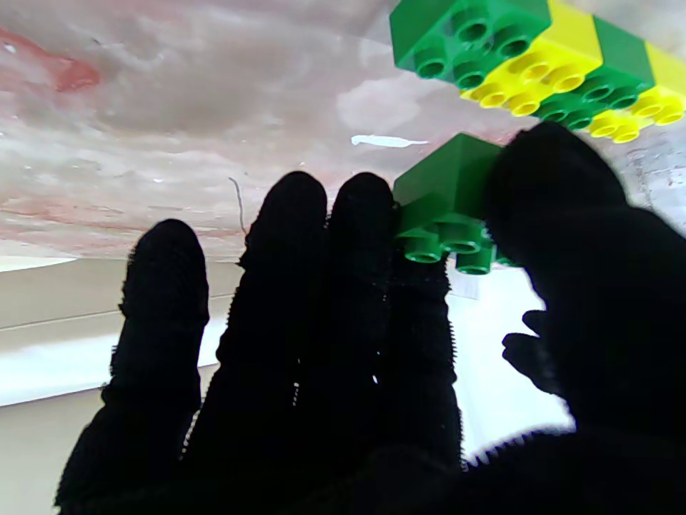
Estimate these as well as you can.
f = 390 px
Is the green brick at (449, 193) farther from the camera than the spot at pixel (36, 167)?
a. Yes
b. No
=> b. No
Which is nearer to us in this shot, the spot at pixel (467, 322) or the spot at pixel (604, 304)?
a. the spot at pixel (604, 304)
b. the spot at pixel (467, 322)
=> a. the spot at pixel (604, 304)
Depth reading at the spot at pixel (316, 104)?
a. 71.6 cm
b. 35.1 cm
c. 17.2 cm
=> c. 17.2 cm
For this image, determine the depth of the spot at pixel (495, 325).
a. 71.6 cm
b. 43.6 cm
=> a. 71.6 cm
